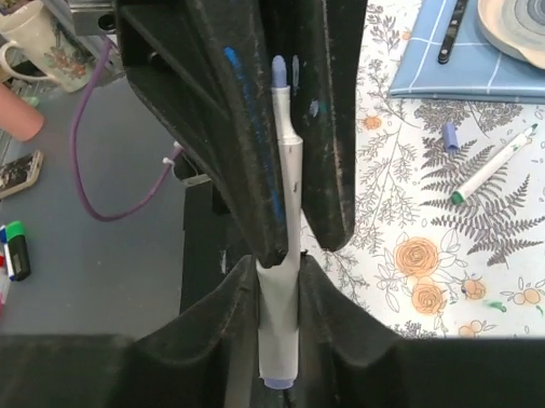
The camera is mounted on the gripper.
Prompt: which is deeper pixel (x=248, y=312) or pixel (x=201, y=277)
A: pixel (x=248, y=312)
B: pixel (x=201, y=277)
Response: B: pixel (x=201, y=277)

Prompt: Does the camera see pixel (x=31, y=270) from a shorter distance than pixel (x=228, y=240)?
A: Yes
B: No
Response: B: No

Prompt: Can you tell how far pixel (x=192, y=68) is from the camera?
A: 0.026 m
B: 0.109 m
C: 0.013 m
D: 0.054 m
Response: B: 0.109 m

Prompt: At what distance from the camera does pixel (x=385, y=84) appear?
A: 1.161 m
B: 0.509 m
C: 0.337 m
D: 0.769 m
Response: B: 0.509 m

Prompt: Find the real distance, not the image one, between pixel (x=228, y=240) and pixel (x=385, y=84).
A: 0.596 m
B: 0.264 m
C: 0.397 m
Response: B: 0.264 m

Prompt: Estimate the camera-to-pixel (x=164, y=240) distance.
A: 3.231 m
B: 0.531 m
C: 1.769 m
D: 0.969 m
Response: B: 0.531 m

